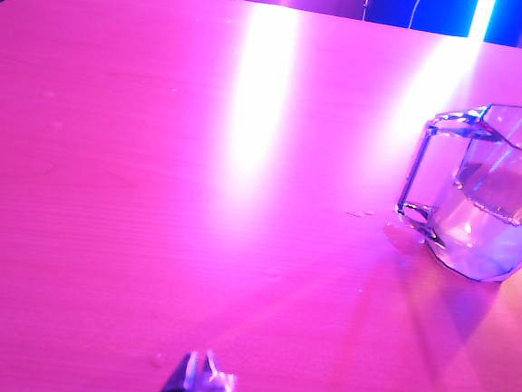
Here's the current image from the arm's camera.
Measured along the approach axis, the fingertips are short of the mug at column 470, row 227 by 16.7 centimetres.
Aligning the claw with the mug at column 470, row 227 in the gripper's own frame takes 15.9 centimetres to the right and 6.4 centimetres down.
